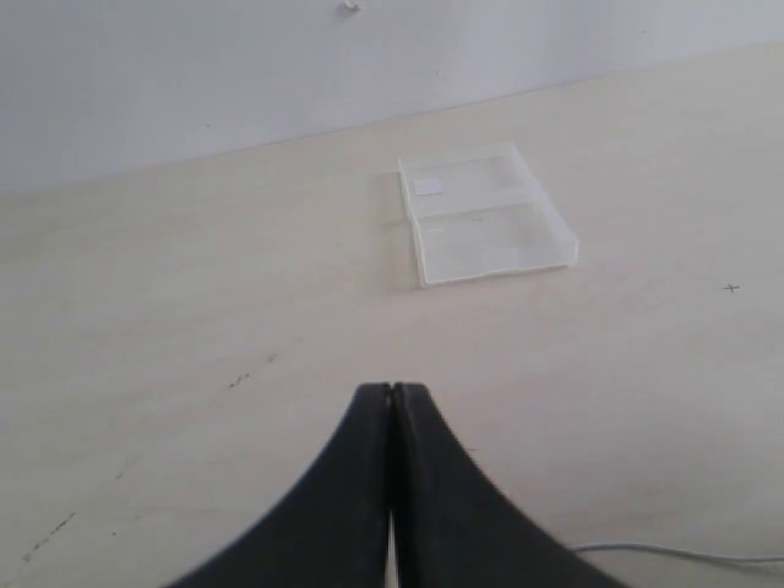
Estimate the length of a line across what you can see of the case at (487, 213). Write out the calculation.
Physical span ≈ 11.6 cm
Edges: (411, 228), (548, 202)
Apparent span = √((548 - 411)² + (228 - 202)²) = 139 px
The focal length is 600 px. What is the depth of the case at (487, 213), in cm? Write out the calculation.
Distance from the camera = focal length · physical span / apparent span = 600 · 11.6 / 139 = 50.1 cm
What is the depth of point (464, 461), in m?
0.087
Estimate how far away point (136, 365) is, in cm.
39.9
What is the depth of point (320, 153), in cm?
63.4
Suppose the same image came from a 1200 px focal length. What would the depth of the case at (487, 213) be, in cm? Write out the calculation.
Distance from the camera = focal length · physical span / apparent span = 1200 · 11.6 / 139 = 100.1 cm
